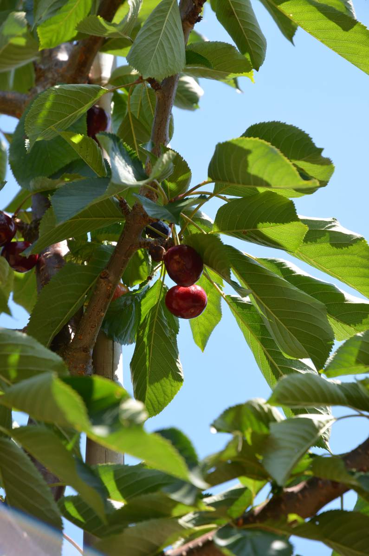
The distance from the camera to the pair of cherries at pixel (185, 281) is 52.7 cm.
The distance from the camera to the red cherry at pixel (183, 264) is 51.9 cm.
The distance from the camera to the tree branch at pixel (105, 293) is 54.0 cm.
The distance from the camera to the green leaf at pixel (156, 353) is 60.6 cm.
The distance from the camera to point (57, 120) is 59.5 cm.
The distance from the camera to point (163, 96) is 57.3 cm.
